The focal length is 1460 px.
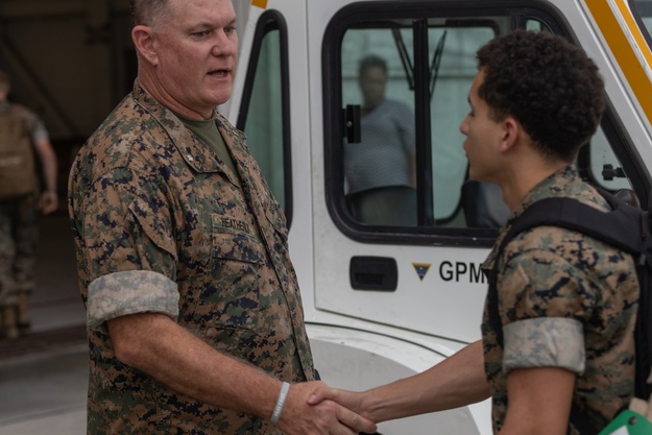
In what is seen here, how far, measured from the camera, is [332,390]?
3.09 m

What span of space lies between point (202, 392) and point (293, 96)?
1520 millimetres

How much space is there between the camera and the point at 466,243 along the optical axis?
4.08 m

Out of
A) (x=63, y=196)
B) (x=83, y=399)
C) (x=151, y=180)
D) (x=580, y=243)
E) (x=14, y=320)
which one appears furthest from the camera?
(x=63, y=196)

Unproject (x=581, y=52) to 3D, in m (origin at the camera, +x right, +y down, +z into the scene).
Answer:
(0.44, -0.29, 2.53)

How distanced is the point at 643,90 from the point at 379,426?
1.18 m

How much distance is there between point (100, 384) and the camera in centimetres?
310

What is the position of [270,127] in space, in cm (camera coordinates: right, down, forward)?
(-17, -27, 439)

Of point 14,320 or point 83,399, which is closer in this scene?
point 83,399

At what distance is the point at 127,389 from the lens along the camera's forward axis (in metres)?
3.08

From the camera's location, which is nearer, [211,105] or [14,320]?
[211,105]

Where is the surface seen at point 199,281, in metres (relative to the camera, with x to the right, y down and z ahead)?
(-0.26, 0.13, 3.06)

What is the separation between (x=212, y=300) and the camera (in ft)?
10.1

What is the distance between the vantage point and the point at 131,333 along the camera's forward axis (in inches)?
114

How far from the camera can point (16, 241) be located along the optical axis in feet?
36.1

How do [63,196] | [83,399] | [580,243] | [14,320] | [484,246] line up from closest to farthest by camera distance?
[580,243]
[484,246]
[83,399]
[14,320]
[63,196]

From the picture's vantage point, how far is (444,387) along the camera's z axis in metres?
3.06

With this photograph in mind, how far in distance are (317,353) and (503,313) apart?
5.80ft

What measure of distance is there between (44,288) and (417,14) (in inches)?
424

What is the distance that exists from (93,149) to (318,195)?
1.31 m

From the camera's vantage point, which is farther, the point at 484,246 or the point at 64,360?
the point at 64,360

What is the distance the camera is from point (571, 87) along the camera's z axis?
8.10ft

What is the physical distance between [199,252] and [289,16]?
143 cm
